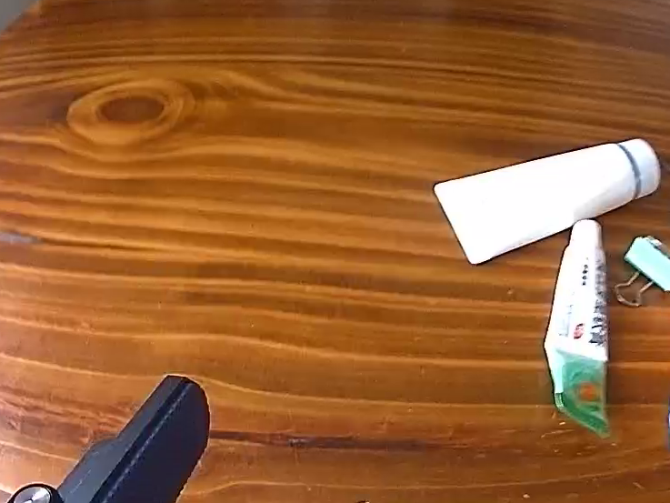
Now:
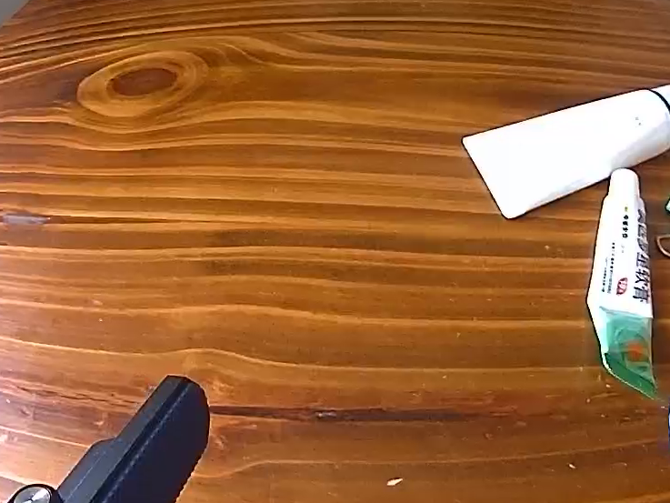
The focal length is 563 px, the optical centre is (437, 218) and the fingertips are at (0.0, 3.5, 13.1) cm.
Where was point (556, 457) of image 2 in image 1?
[512, 487]
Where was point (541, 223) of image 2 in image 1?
[505, 269]
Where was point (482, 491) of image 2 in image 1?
out of view
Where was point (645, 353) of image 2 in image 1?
[598, 394]
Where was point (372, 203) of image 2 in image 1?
[346, 243]
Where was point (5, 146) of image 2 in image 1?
out of view
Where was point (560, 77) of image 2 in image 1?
[531, 126]
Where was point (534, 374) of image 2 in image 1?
[493, 410]
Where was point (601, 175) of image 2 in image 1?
[564, 224]
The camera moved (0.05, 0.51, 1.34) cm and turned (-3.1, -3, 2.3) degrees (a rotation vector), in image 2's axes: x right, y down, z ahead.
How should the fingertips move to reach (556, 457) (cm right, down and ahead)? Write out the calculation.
Same point in image 1: (512, 487)
Lens distortion: too large to triangulate
Depth by eye ≈ 15.1 cm
Right of the camera ≈ 3.5 cm
Down from the camera ≈ 6.9 cm
Offset = (right, down, depth) − fingertips = (3.5, 6.9, 15.1) − (0.0, 3.5, 13.1) = (3.5, 3.4, 2.0) cm
Would the fingertips close on that exact spot? no
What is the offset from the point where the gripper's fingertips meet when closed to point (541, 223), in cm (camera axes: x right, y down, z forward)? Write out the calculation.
Same point in image 1: (505, 269)
Lens distortion: small
Corrected for the turn = (505, 269) rotated by (3.1, 3, -2.3) degrees = (536, 235)
Parallax in y = 235 − 223 = 12 px
Pixels from centre = 235 − 218 = 17 px
Depth = (focal length × move down − pixels from centre × move ahead) ÷ parallax = (563 × 0.51 − 17 × 1.34) ÷ 12 = (287.13 − 22.78) ÷ 12 = 264.35 ÷ 12 = 22.0 cm
Right of the camera = (x − centre x) × depth ÷ focal length = (541 − 437) × 22.0 ÷ 563 = 4.1 cm
Down from the camera = (y − centre y) × depth ÷ focal length = (223 − 218) × 22.0 ÷ 563 = 0.2 cm
Offset = (right, down, depth) − fingertips = (4.1, 0.2, 22.0) − (0.0, 3.5, 13.1) = (4.1, -3.3, 8.9) cm
Would the fingertips close on that exact spot? no
